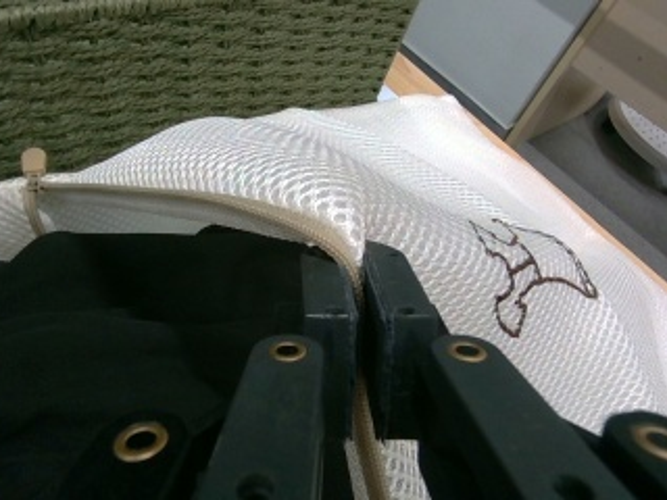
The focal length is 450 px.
- What is the distance between the camera and point (520, 136)?
A) 51.5 centimetres B) 246.2 centimetres C) 86.8 centimetres D) 146.2 centimetres
- D
- What is the distance between the camera and point (36, 82)?
A) 21.0 centimetres B) 35.1 centimetres C) 58.9 centimetres
- A
- What is the distance between the camera and point (171, 230)?
A) 17.3 centimetres B) 26.9 centimetres
- A
